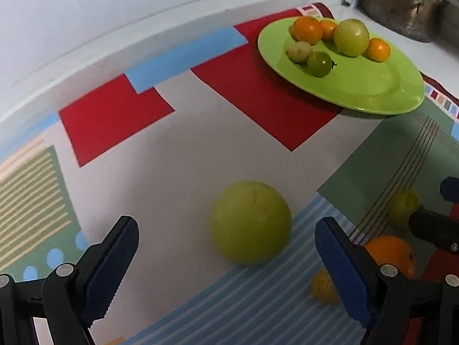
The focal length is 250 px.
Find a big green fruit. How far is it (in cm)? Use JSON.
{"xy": [251, 216], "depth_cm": 12.3}
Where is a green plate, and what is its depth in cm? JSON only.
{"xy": [391, 86], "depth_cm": 24.6}
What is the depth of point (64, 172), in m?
0.192
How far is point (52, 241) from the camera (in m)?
0.151
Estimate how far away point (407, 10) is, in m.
0.324
